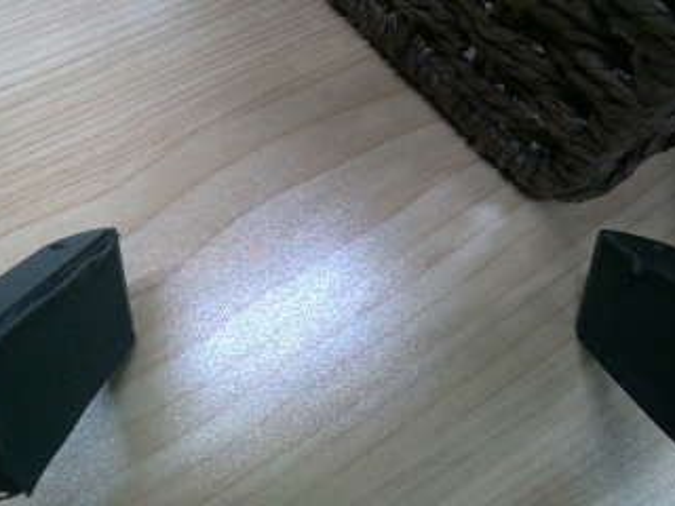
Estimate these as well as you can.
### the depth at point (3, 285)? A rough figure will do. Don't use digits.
six centimetres

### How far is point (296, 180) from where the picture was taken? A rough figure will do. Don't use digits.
eleven centimetres

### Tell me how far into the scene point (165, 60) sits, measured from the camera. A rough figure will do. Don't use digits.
twelve centimetres

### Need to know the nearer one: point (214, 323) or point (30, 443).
point (30, 443)

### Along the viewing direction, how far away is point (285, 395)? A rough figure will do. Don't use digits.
nine centimetres

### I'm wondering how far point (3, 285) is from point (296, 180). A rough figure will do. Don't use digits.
six centimetres

